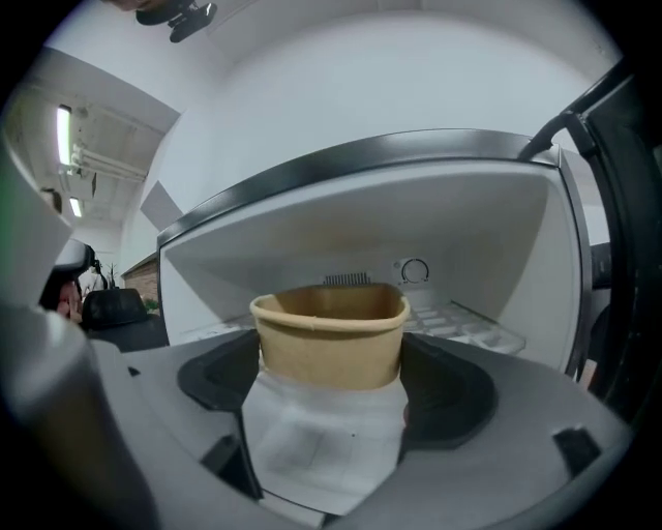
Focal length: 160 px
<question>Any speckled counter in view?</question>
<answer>No</answer>
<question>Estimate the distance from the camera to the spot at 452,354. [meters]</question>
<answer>0.047 metres</answer>
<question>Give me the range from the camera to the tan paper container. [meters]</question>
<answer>0.065 metres</answer>
